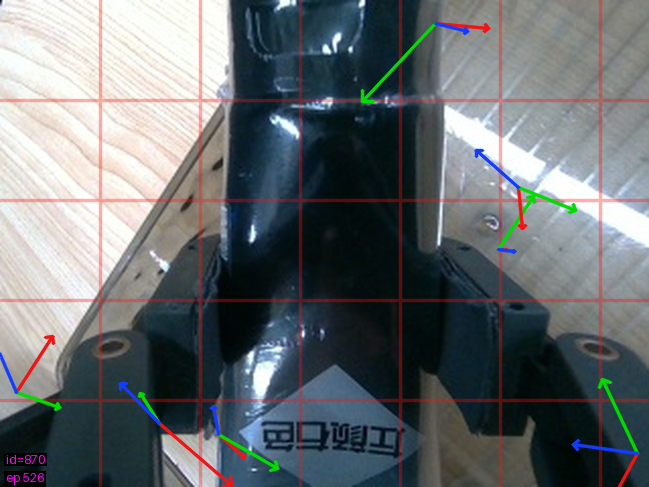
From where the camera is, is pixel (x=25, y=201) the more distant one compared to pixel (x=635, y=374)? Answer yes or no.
yes
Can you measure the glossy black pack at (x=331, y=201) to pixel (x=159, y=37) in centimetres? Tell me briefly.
Straight-line distance, the glossy black pack at (x=331, y=201) to pixel (x=159, y=37): 19.5 cm.
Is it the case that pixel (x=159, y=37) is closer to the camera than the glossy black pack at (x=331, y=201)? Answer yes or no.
no
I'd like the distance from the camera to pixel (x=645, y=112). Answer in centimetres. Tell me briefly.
The distance from the camera to pixel (x=645, y=112) is 15.6 cm.
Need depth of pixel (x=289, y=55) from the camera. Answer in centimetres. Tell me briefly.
Pixel (x=289, y=55) lies at roughly 7.5 cm from the camera.
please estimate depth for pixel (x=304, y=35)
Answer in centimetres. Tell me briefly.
Measured from the camera, pixel (x=304, y=35) is 7.4 cm away.
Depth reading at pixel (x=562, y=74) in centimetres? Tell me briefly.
In this image, the depth of pixel (x=562, y=74) is roughly 16.3 cm.
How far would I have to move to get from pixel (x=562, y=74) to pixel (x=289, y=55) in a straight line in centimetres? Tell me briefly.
distance from pixel (x=562, y=74) to pixel (x=289, y=55) is roughly 12.9 cm
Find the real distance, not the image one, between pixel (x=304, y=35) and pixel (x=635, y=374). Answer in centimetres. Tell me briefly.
A straight line from pixel (x=304, y=35) to pixel (x=635, y=374) would be 7.1 cm long.
